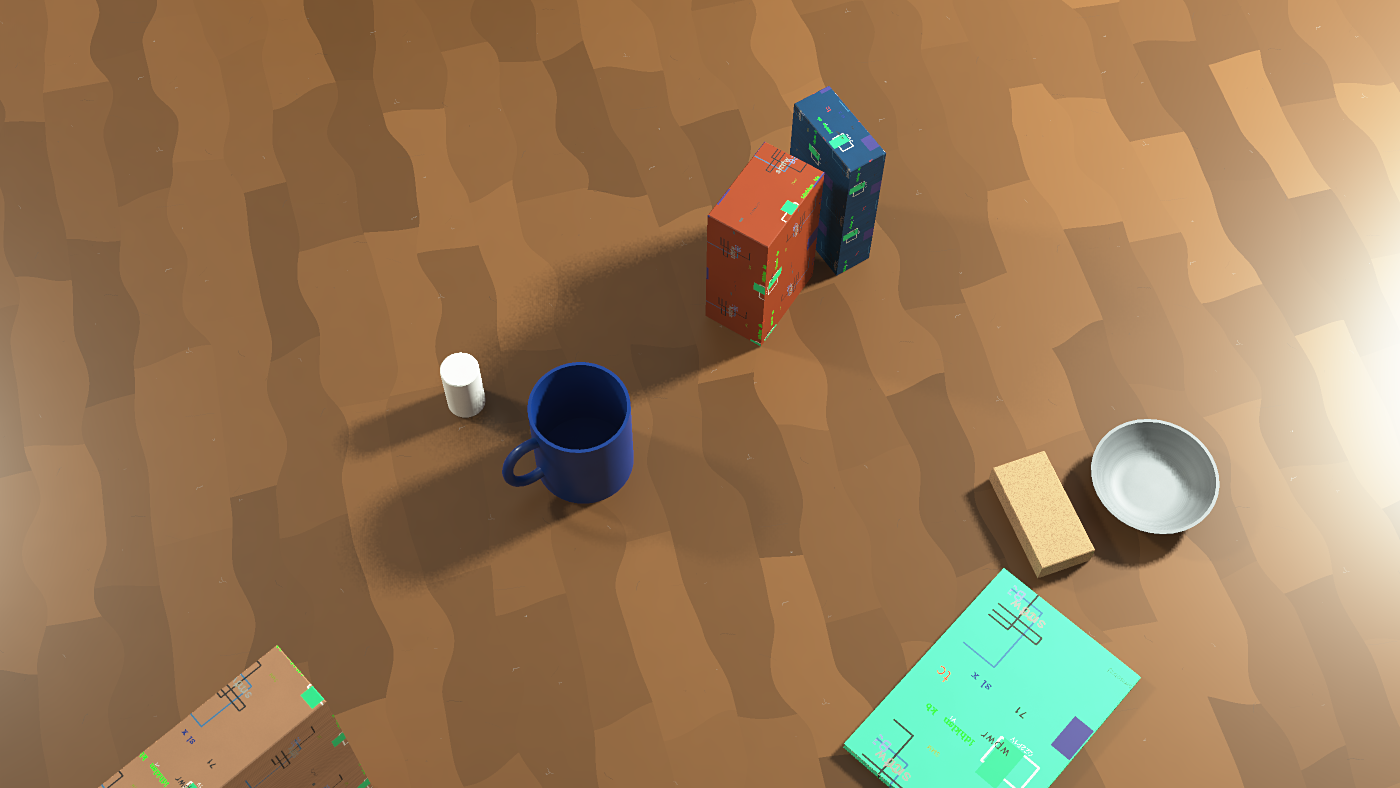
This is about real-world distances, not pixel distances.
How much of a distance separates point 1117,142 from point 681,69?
1.501 ft

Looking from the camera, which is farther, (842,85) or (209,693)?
(842,85)

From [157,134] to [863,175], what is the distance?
29.06 inches

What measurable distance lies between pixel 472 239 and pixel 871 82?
45.1 centimetres

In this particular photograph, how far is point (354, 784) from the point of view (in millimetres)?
1392

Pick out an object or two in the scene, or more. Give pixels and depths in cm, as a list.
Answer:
- box (1041, 514): 160.5 cm
- bowl (1155, 476): 164.6 cm

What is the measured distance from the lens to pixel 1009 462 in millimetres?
1631

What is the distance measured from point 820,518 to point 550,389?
0.893 feet

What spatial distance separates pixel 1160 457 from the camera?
1.655 meters

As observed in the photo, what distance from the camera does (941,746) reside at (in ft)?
4.971

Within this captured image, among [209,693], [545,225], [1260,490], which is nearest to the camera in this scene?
[209,693]

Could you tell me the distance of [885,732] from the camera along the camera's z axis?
59.88 inches

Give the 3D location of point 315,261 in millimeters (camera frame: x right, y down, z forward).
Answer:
(-378, -130, 1757)

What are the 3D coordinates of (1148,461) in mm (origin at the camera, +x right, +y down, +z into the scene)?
(415, 63, 1653)

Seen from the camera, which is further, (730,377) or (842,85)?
(842,85)

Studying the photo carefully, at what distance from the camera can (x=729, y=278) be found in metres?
1.644

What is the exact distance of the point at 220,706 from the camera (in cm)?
124.0

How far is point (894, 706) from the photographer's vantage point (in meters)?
1.532
